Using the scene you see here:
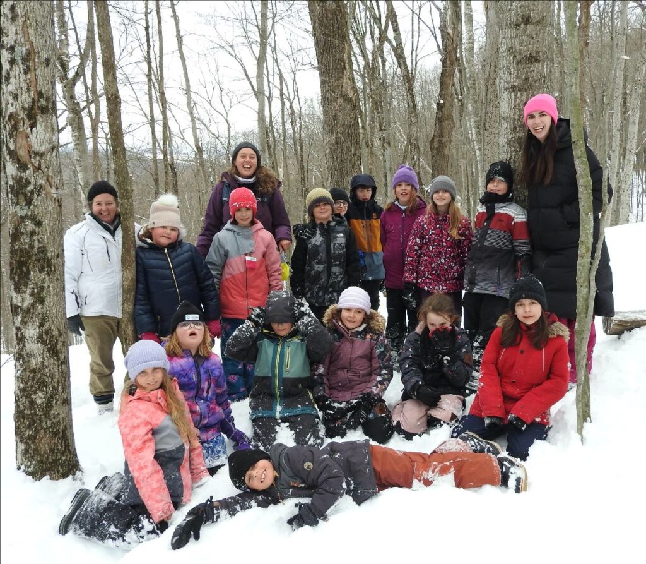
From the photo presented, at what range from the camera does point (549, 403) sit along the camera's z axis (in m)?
3.13

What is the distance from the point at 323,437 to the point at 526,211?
2.59 m

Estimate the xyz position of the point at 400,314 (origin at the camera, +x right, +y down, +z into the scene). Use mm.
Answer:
(846, 359, 4871)

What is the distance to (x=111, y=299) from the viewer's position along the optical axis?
4383 millimetres

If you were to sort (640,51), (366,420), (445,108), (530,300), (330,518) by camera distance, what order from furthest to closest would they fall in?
(640,51)
(445,108)
(366,420)
(530,300)
(330,518)

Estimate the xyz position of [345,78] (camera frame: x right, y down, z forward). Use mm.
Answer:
(310, -2817, 6148)

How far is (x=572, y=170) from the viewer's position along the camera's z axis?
3.48 m

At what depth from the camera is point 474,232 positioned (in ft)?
13.3

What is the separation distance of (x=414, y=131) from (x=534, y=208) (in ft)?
22.1

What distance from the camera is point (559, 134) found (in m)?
3.51

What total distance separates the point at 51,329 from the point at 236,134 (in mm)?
19996

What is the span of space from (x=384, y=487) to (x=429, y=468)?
0.32 meters

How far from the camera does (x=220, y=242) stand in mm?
4312

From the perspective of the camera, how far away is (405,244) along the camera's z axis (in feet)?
15.5

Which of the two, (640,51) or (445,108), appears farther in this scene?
(640,51)

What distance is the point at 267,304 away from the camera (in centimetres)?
389

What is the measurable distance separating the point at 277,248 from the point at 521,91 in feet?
9.08

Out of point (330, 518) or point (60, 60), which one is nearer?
point (330, 518)

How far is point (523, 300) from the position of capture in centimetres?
320

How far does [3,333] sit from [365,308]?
2116cm

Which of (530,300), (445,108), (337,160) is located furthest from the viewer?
(445,108)

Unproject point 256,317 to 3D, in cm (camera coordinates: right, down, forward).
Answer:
(-58, 31, 386)

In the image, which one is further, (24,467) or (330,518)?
(24,467)
